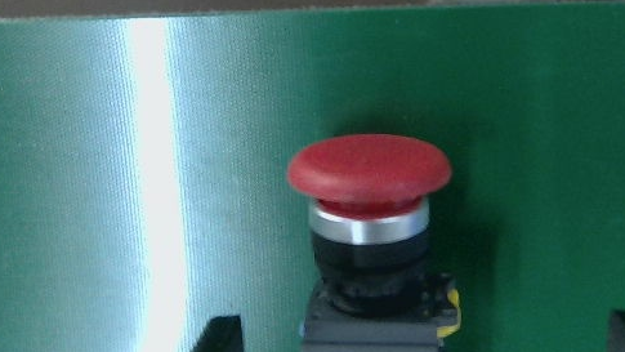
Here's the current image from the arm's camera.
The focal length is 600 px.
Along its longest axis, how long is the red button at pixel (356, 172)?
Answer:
40 millimeters
